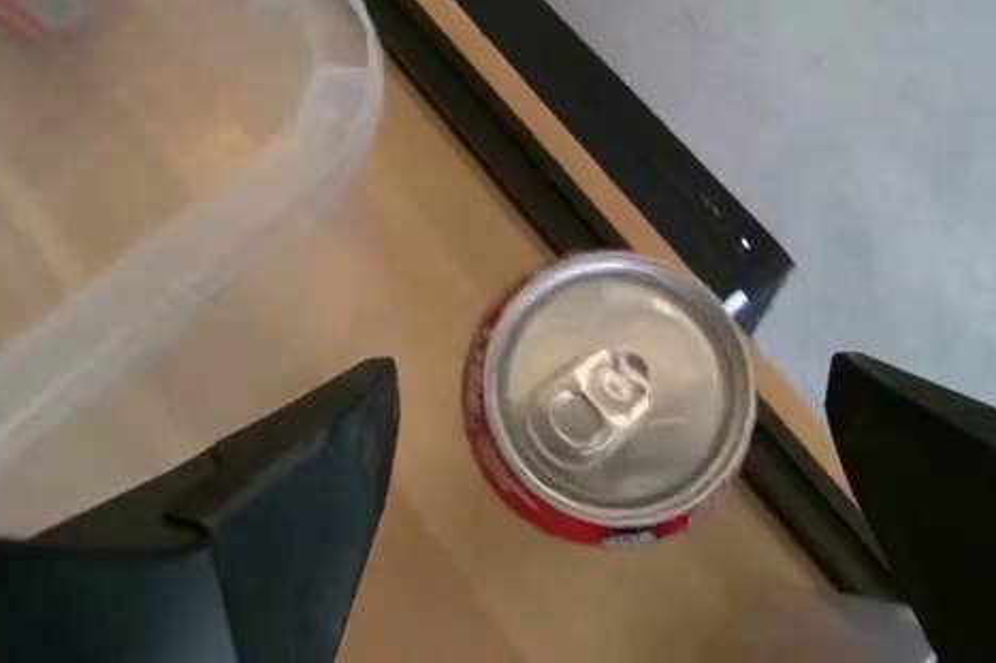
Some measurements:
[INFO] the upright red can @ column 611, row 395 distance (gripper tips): 1.4 in
